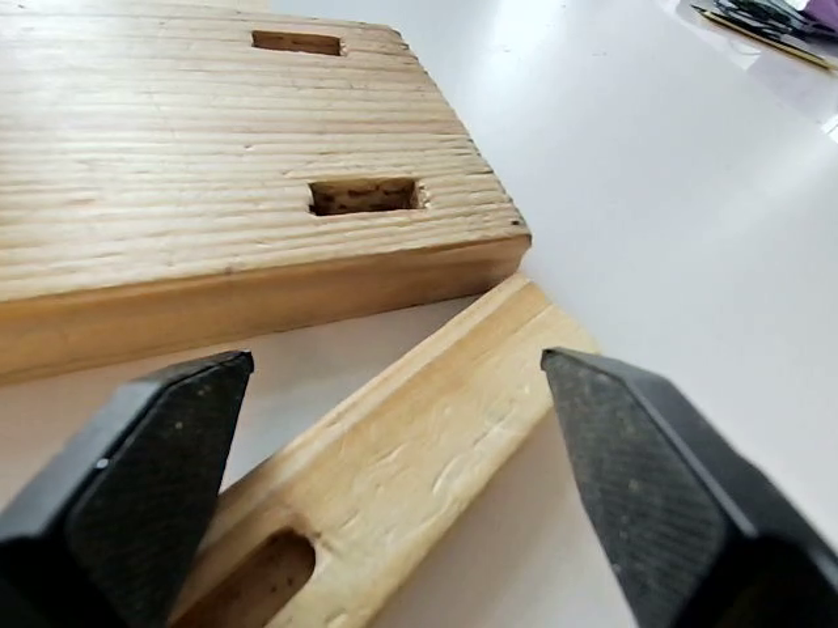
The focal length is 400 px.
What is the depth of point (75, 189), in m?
0.095
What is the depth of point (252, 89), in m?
0.131
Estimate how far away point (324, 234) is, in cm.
10.6
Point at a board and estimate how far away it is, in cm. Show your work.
Pixel: (330, 523)
Opposite edges: (318, 423), (441, 535)
Apparent size = √((441 - 318)² + (535 - 423)²) = 166 px
True size ≈ 3.6 cm
Depth = focal length × true size / apparent size = 400 × 3.6 / 166 = 8.7 cm
